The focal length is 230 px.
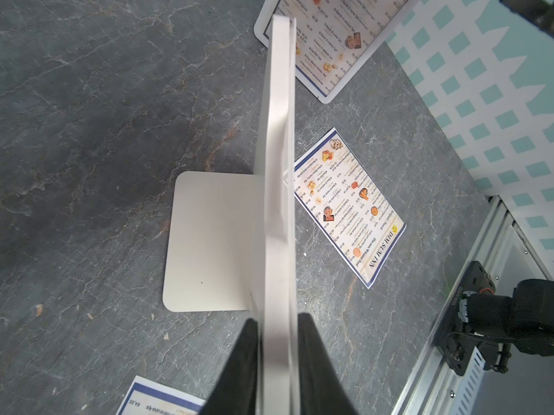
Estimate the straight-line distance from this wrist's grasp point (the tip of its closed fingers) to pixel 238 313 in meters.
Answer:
0.195

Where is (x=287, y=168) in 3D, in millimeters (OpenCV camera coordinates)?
(4, -15, 97)

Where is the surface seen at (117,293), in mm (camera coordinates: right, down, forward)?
(-158, 80, 231)

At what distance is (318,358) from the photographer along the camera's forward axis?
72mm

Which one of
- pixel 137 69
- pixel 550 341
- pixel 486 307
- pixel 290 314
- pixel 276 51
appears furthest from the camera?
pixel 486 307

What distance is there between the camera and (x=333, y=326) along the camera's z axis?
0.320 meters

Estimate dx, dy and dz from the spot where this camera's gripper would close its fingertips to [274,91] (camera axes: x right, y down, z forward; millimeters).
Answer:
(-1, -98, 8)

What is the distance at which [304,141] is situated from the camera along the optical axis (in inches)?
14.61

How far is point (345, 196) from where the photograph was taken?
0.378m

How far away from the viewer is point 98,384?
212 mm

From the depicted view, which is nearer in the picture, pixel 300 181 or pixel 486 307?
pixel 300 181

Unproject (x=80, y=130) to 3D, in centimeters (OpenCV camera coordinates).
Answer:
(-21.2, -7.8, 24.7)

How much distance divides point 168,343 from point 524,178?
2.443ft

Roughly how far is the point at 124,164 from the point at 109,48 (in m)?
0.143

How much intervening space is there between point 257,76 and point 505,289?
0.633 metres

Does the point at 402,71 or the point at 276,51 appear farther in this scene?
the point at 402,71

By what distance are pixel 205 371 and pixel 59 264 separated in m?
0.174

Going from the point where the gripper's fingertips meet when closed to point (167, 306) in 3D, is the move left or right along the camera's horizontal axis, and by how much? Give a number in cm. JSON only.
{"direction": "left", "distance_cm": 11.5}

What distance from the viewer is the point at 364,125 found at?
0.438 meters

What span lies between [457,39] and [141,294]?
70.2 cm

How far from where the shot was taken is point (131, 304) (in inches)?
9.18

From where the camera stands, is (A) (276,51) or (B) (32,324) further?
(B) (32,324)

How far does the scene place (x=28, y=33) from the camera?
0.807 ft

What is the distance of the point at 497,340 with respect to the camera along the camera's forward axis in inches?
15.17

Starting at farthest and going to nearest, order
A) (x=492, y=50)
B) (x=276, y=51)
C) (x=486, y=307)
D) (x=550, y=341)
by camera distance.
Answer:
(x=492, y=50) > (x=486, y=307) > (x=550, y=341) > (x=276, y=51)

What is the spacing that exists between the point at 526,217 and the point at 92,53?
34.67 inches

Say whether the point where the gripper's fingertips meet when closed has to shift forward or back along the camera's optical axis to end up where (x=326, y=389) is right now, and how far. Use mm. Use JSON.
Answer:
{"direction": "back", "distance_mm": 35}
